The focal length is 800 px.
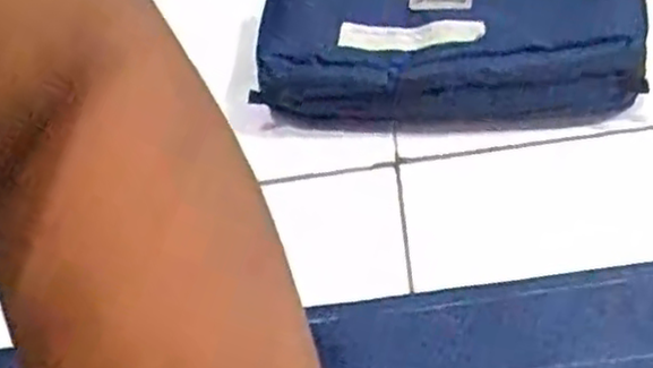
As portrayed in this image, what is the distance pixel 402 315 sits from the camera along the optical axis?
0.459m

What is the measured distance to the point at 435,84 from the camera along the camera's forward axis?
21.14 inches

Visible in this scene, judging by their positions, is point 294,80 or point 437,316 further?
point 294,80

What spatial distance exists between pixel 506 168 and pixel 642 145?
94mm

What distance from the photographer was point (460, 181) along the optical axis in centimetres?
55.3

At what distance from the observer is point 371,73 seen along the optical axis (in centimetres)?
54.0

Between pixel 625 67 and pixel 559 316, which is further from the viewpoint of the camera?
pixel 625 67

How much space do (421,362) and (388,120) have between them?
0.588ft

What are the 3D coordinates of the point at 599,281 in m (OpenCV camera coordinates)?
(0.156, 0.056, 0.450)

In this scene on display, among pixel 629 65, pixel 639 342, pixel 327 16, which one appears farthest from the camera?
pixel 327 16

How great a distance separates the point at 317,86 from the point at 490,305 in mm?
194

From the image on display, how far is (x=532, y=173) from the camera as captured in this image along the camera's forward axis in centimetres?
54.7

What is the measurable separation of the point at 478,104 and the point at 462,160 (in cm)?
3.9

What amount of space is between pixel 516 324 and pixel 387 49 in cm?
20.6

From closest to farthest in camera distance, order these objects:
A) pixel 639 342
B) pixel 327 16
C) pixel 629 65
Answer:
pixel 639 342 → pixel 629 65 → pixel 327 16

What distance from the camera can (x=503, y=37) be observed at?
0.518 metres

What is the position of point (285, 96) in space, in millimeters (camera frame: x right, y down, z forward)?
(-28, -61, 561)

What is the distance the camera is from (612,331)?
42.6 cm

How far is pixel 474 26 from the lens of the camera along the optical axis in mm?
531

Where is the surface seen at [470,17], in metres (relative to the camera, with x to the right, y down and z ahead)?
(0.098, -0.113, 0.535)

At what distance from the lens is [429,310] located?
0.459 m

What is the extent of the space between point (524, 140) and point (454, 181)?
56mm

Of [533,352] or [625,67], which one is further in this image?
[625,67]
